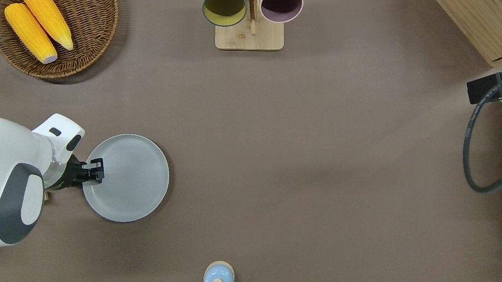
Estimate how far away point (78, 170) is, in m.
0.71
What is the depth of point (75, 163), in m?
0.71
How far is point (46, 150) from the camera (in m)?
0.61
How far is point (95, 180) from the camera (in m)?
0.80
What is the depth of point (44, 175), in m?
0.62
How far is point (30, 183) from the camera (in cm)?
54.2
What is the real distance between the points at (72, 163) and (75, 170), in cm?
1.6
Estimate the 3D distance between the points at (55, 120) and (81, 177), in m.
0.14
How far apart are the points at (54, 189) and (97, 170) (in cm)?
7.9
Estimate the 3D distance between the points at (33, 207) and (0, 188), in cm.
5.5
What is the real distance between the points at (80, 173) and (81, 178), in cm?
2.1
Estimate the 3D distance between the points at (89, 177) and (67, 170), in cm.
9.5
